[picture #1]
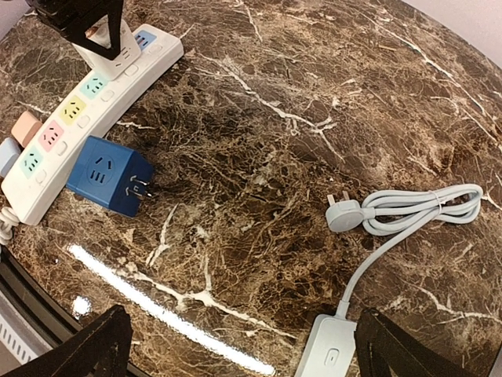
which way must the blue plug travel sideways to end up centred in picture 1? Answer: right
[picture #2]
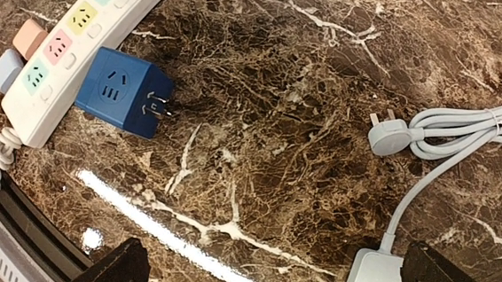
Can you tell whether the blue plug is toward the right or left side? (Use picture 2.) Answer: left
